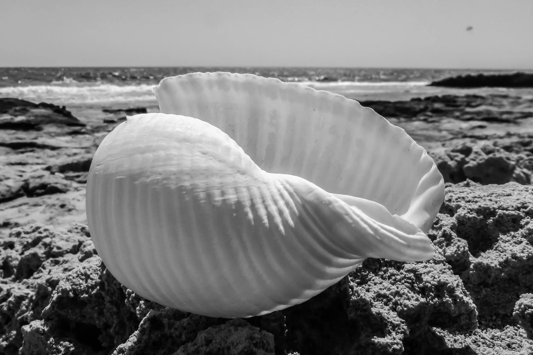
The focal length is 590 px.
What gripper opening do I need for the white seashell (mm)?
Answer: The breadth of the white seashell is about 101mm.
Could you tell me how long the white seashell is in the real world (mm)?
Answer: The longest visible dimension of the white seashell is 150mm.
